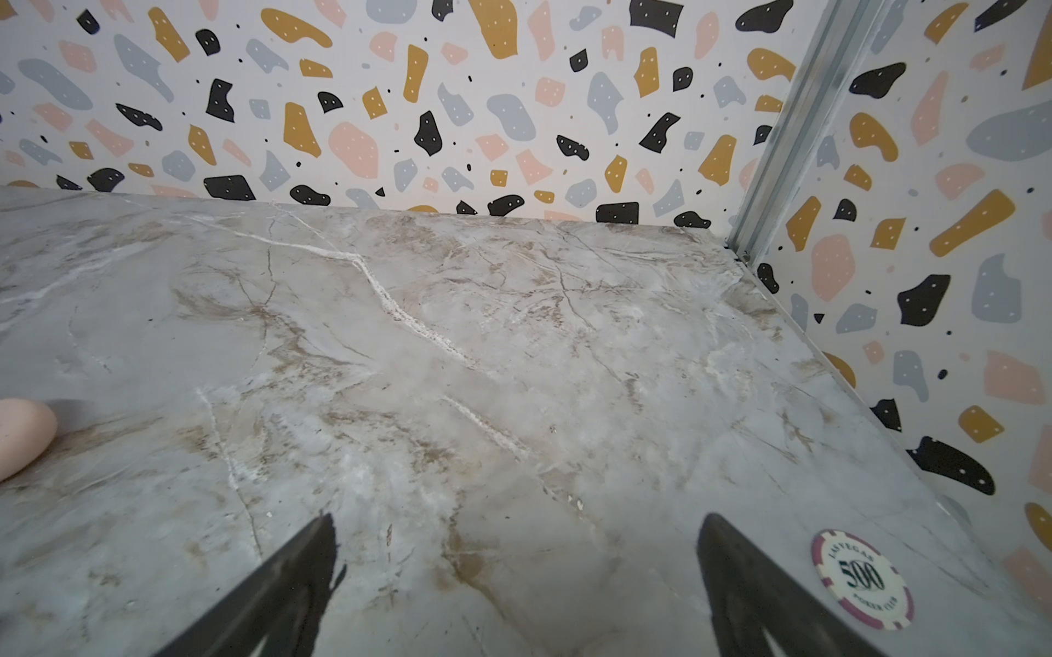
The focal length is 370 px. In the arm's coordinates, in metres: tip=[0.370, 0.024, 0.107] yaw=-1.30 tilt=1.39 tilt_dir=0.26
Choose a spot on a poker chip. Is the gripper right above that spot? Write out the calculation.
Poker chip: at (862, 579)
Where the gripper would land: (499, 653)
Gap right in the picture ≈ 0.179 m
Gap up in the picture ≈ 0.027 m
Picture right, in the arm's axes = (cos(yaw), sin(yaw)) = (cos(-1.30), sin(-1.30)) = (0.267, -0.964)
Picture up, in the arm's axes = (-sin(yaw), cos(yaw)) = (0.964, 0.267)
Move = gap right · picture right + gap up · picture up = 0.179 · (0.267, -0.964) + 0.027 · (0.964, 0.267) = (0.074, -0.165) m
Target = tip + move = (0.370, 0.024) + (0.074, -0.165) = (0.444, -0.141) m
Length of the move = √(0.074² + (-0.165)²) = 0.181 m
Lined up (within 0.02 m)? 0.181 ≥ 0.02, so no
